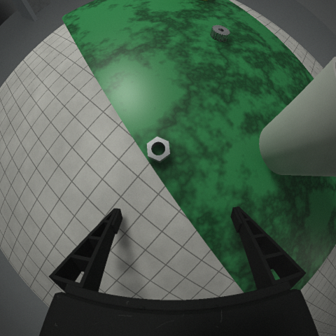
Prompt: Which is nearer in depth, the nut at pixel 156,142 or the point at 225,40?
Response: nut at pixel 156,142

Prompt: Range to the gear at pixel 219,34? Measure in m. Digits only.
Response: 0.163

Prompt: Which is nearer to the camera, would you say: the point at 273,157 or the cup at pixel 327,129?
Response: cup at pixel 327,129

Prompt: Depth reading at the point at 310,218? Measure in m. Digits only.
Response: 0.147

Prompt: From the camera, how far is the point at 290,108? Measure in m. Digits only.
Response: 0.098

